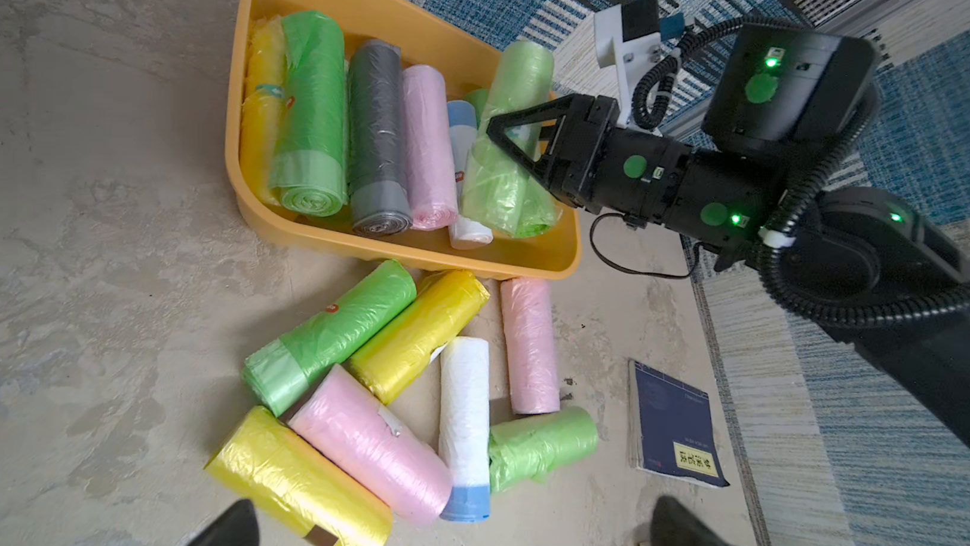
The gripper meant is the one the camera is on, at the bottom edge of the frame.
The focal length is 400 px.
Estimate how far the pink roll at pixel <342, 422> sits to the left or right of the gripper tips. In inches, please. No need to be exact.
left 3in
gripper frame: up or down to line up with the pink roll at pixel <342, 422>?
down
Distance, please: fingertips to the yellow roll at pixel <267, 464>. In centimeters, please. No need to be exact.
approximately 21cm
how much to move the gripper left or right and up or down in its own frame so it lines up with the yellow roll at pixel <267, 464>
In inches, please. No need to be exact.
left 5in; down 5in
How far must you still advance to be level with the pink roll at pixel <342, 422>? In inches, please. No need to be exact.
approximately 6in
